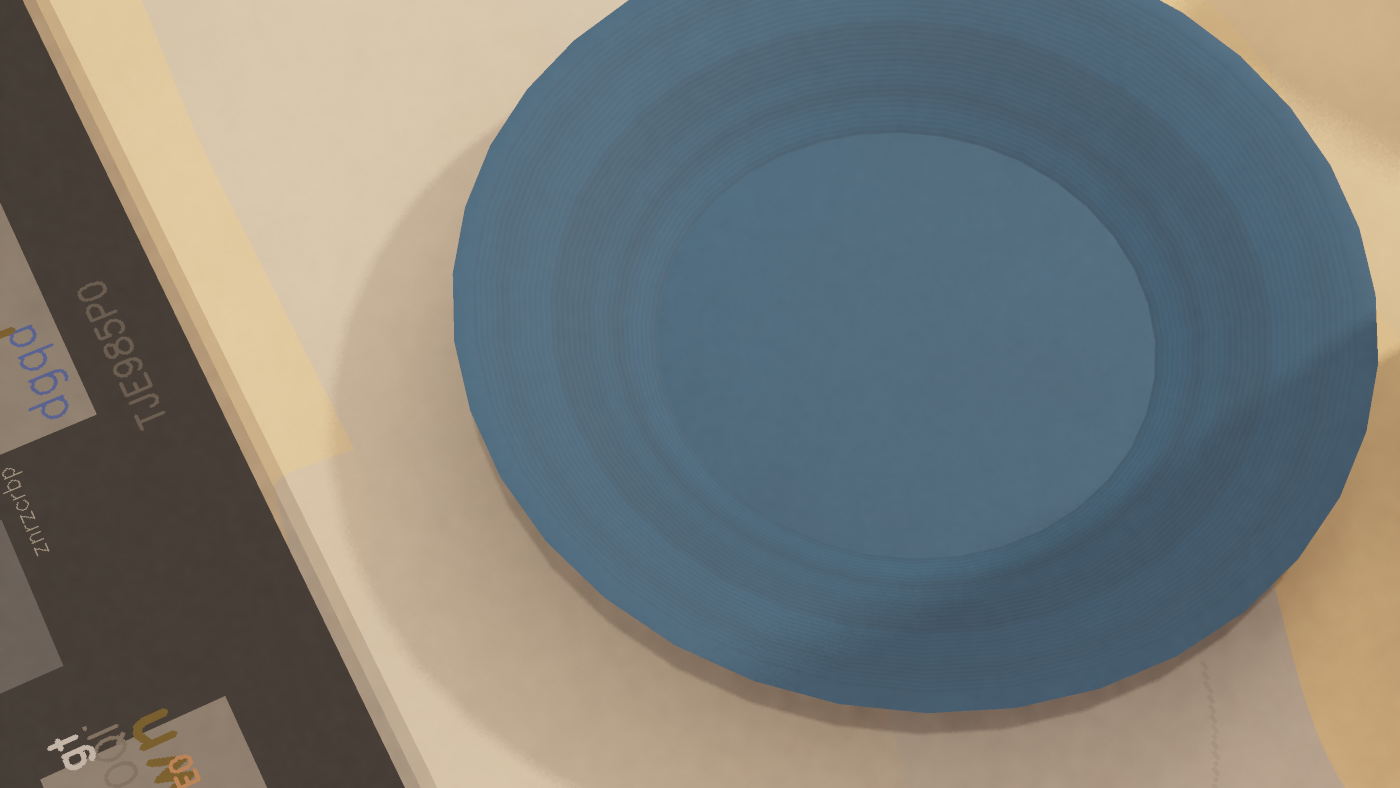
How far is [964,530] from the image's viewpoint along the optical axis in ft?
1.232

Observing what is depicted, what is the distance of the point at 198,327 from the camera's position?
39.8 cm

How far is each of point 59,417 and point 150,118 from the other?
0.821 metres

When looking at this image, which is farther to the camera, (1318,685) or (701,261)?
(701,261)

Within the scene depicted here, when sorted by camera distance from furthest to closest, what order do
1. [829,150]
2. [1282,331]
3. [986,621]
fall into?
1. [829,150]
2. [1282,331]
3. [986,621]

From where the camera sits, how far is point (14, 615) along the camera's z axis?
3.781ft

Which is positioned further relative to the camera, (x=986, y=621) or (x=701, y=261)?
(x=701, y=261)

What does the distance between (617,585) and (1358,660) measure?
11.3 centimetres

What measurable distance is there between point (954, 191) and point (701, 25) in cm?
5.0

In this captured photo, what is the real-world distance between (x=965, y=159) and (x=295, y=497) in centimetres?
12.3

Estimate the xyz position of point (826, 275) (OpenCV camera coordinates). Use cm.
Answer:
(2.0, -1.9, 39.8)

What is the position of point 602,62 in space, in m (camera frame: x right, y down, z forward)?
(-0.016, -0.054, 0.402)

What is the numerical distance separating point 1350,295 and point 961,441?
2.52 inches

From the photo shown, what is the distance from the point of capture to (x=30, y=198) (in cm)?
127.1

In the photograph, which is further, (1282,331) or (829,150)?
(829,150)

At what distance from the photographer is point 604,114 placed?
40.0 cm

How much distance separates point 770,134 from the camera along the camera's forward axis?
16.13 inches

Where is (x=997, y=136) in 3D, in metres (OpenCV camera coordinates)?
(0.050, -0.043, 0.411)

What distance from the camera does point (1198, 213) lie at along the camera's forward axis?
1.304 feet

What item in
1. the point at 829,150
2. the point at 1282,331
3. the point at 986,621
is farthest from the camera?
the point at 829,150

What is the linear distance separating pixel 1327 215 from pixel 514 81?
0.137 metres

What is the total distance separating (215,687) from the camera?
1136 mm

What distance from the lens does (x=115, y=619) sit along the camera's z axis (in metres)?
1.152
